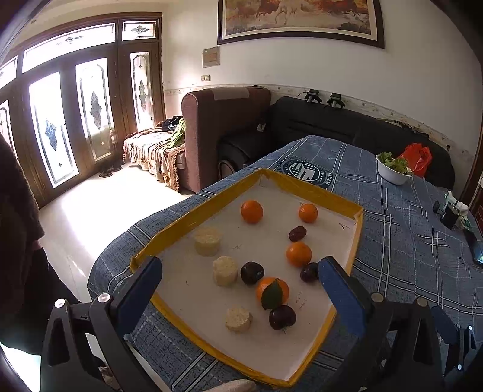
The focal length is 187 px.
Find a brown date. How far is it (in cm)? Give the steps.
Pixel: (298, 234)
Opposite edges: (289, 240), (305, 227)
Size in pixels = √((305 − 289)² + (240 − 227)²) = 21 px
True size ≈ 3.2 cm
Distance = focal length × true size / size in pixels = 187 × 3.2 / 21 = 28.5 cm
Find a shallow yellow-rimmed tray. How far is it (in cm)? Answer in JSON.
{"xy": [181, 224], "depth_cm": 26.0}
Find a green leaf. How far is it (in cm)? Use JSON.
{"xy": [272, 291], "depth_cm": 17.3}
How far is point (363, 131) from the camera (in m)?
1.186
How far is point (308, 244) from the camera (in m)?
0.275
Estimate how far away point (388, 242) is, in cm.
26.9
